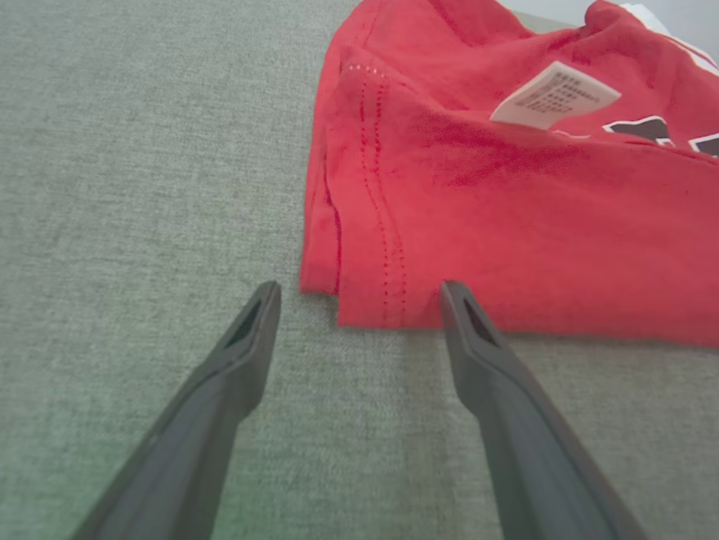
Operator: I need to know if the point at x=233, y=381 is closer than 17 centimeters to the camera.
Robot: Yes.
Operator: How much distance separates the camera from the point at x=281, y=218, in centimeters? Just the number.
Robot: 12.7
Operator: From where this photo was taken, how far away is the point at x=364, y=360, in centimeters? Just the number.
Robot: 10.9
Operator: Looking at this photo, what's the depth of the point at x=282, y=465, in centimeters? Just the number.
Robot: 9.3
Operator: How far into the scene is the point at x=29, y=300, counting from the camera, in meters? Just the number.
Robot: 0.099
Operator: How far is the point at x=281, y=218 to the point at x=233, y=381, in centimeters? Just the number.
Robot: 6.3
